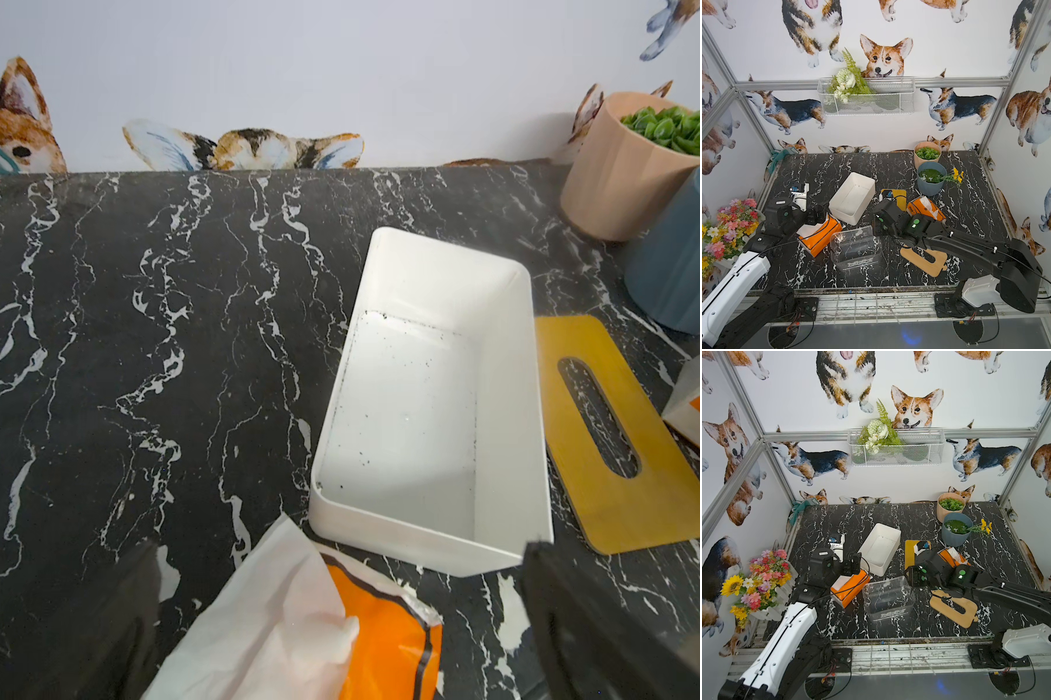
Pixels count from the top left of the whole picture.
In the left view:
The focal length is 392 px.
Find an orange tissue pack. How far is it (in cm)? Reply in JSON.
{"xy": [381, 637], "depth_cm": 19.3}
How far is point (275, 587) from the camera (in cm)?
19.9
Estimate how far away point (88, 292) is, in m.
0.354
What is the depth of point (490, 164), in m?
0.593
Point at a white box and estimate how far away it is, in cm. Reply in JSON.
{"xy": [508, 424], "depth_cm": 27.3}
